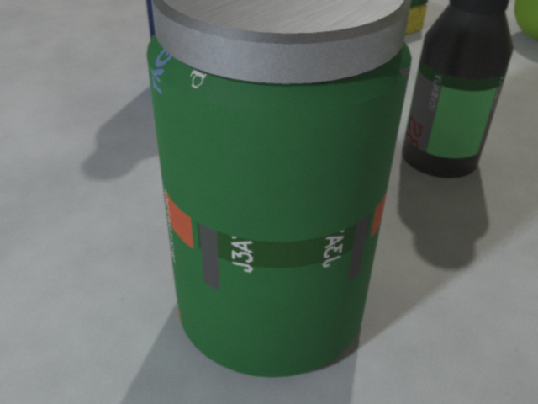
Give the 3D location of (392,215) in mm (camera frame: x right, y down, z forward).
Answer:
(69, 7, 319)

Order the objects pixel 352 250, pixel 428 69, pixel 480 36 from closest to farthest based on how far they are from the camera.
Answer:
pixel 352 250 → pixel 480 36 → pixel 428 69

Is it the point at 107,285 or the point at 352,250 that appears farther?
the point at 107,285

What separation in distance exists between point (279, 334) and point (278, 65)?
10.6cm

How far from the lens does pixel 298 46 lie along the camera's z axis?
0.475ft

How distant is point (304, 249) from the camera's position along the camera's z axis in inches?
7.32

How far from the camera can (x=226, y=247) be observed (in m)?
0.188

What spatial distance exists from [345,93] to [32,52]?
0.393m

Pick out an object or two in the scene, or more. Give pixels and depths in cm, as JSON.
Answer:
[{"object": "jar", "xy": [276, 168], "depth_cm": 16.4}]

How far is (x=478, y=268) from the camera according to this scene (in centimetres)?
28.8

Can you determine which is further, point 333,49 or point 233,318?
point 233,318

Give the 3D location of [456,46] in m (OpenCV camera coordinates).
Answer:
(0.098, -0.082, 0.300)

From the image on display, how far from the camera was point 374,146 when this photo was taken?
17.3 cm

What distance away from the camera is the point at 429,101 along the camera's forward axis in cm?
32.4

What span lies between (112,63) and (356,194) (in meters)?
0.335

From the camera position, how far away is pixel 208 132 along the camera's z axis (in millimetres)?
163

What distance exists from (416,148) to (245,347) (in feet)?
0.601

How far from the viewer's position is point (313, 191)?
0.171 meters
